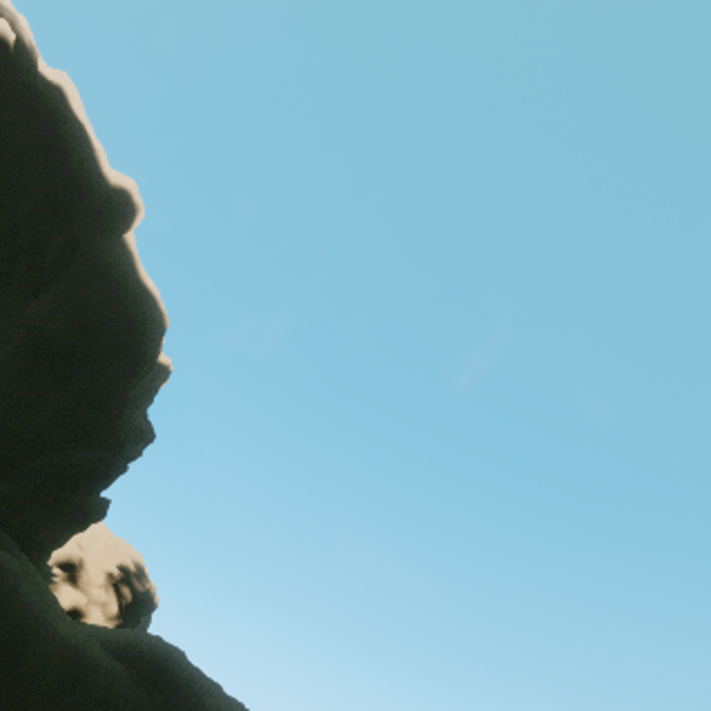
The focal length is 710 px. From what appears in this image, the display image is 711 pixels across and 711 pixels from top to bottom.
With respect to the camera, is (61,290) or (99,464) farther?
(99,464)

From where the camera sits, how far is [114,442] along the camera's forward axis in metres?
38.0

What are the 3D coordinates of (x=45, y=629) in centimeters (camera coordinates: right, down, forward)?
(-1154, 1016, 2390)

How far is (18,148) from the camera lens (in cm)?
2797

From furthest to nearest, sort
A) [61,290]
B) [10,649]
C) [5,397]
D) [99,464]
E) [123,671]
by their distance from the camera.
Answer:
[99,464], [61,290], [5,397], [123,671], [10,649]

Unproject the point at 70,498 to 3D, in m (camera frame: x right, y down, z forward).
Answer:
(-15.23, 7.54, 35.26)

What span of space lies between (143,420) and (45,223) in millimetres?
15390

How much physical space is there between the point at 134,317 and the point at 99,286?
280 centimetres

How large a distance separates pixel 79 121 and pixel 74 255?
5.84m

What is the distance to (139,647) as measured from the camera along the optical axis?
30.1 m

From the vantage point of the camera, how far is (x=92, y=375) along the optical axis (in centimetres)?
3592

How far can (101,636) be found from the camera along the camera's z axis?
101 feet

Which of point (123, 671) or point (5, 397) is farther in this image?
point (5, 397)

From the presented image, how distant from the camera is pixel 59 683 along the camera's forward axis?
22.9 metres

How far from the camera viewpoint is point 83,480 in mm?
35426

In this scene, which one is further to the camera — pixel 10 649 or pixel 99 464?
pixel 99 464

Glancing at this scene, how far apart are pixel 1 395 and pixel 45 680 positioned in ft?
46.0

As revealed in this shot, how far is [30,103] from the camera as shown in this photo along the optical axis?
2825 centimetres

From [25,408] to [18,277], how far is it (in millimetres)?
7041

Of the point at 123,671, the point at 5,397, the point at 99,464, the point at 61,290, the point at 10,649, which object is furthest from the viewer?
the point at 99,464

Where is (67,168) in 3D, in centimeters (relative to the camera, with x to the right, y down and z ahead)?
(-1316, -834, 3194)

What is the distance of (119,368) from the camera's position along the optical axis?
37.2 meters

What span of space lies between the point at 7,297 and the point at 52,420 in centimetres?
793
